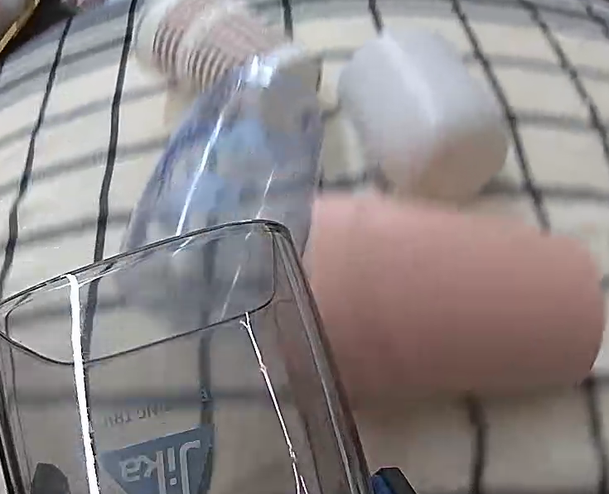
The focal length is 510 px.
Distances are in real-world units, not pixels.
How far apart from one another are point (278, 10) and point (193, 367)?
0.334 meters

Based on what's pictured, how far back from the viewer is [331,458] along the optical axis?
0.086 metres

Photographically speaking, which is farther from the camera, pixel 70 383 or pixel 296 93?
pixel 296 93

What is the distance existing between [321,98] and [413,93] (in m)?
0.091

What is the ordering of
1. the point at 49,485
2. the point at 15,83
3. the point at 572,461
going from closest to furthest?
the point at 49,485
the point at 572,461
the point at 15,83

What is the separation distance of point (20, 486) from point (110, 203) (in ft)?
0.712

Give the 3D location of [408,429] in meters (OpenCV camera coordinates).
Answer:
(0.043, 0.071, 0.193)

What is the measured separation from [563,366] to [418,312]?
0.205 feet

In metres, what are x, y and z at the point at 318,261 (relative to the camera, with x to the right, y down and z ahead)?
(0.004, 0.004, 0.154)

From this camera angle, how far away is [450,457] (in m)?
0.185

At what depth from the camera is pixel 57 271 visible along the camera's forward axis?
0.251m

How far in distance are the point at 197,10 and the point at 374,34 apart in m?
0.125

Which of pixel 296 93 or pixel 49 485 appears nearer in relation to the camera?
pixel 49 485

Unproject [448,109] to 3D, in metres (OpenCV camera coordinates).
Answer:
(0.063, -0.060, 0.210)

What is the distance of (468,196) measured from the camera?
23.5 centimetres

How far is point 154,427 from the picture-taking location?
81 millimetres

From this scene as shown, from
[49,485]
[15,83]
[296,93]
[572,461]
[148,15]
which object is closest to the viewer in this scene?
[49,485]

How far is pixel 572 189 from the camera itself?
249 millimetres

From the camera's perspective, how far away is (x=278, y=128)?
0.205m

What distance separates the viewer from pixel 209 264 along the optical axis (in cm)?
9.5

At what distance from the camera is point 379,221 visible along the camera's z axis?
164 mm

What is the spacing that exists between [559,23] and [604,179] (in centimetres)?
15.3

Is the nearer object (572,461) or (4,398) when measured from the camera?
(4,398)
